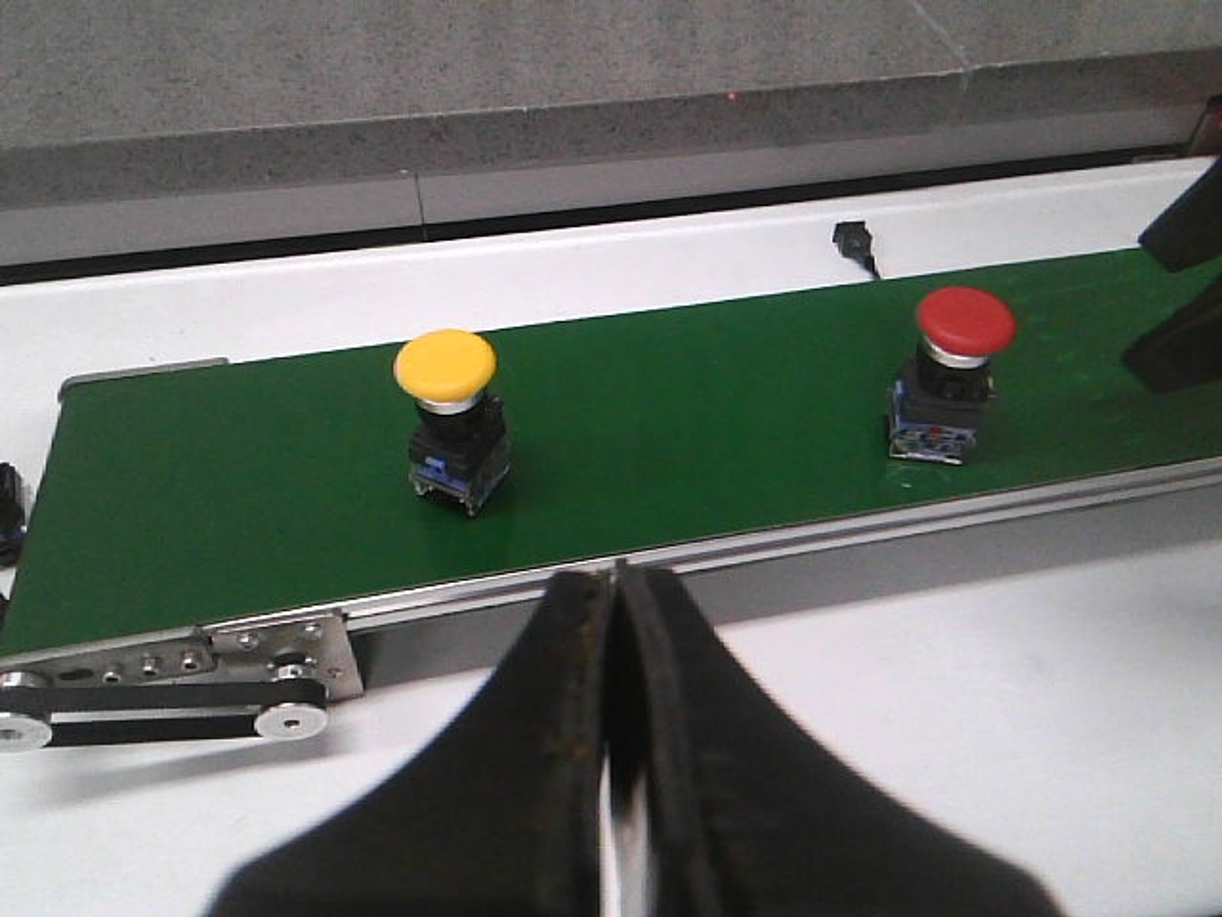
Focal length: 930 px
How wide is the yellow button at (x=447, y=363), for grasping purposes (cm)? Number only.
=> 3.7
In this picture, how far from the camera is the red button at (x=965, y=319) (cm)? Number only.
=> 37.7
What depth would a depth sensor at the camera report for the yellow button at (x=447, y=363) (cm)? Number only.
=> 34.7
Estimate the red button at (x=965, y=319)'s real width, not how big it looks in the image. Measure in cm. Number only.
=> 3.7
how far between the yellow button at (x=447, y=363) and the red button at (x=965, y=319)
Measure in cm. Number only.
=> 20.6
